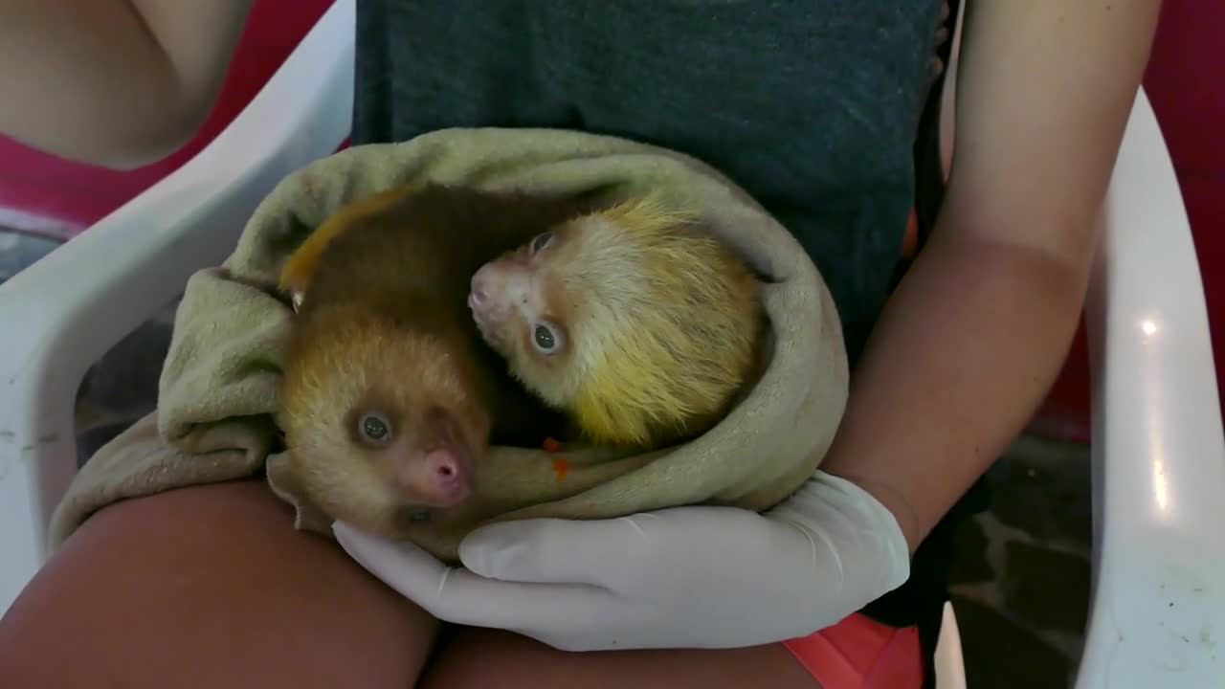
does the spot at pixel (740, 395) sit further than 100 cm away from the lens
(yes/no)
No.
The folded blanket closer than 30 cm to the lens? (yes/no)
No.
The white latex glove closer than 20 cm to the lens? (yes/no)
No.
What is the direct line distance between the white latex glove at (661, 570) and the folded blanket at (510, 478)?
I'd say 6.4 cm.
